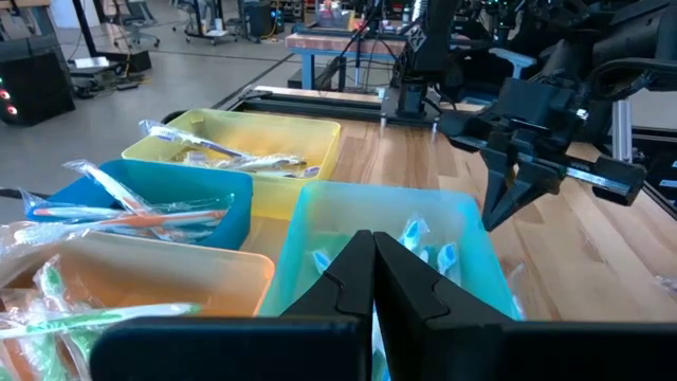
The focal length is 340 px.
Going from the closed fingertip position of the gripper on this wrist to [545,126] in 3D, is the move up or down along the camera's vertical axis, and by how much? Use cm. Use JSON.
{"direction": "up", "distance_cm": 7.8}

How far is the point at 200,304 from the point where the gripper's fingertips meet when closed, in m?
0.258

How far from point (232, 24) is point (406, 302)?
6.180 meters

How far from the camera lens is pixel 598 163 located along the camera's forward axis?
285 millimetres

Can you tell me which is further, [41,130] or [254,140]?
[41,130]

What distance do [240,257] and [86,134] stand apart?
3.253 m

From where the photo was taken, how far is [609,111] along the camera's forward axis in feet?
2.166

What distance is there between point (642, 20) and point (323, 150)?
0.416 m

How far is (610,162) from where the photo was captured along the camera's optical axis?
0.281m

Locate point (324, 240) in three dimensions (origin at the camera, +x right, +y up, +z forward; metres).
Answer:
(-0.019, -0.052, 0.384)

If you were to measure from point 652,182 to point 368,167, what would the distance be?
24.33 inches

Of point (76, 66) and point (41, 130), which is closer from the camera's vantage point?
point (41, 130)

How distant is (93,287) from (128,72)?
15.545 ft

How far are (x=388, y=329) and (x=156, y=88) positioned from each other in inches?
176.83

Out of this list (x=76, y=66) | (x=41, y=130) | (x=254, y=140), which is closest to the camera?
(x=254, y=140)

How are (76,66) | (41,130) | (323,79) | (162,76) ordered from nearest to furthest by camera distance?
(323,79)
(41,130)
(76,66)
(162,76)

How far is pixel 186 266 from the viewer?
30.7 centimetres

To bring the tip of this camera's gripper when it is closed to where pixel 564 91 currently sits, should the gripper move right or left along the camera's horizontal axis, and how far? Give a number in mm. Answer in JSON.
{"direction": "right", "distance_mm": 182}

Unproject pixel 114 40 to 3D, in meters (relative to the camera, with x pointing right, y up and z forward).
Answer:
(-3.054, 2.067, 4.579)

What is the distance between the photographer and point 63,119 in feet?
10.071

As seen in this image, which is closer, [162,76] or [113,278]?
[113,278]

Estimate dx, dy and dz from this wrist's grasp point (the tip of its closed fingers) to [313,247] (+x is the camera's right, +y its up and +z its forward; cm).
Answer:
(-3.9, -3.9, 26.2)

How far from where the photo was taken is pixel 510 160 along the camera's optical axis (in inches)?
13.20

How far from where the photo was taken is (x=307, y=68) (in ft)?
5.795

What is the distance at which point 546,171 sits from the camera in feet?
1.006

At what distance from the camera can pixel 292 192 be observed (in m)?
0.417

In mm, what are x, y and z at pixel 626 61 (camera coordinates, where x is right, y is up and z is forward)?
(225, 104, 266)
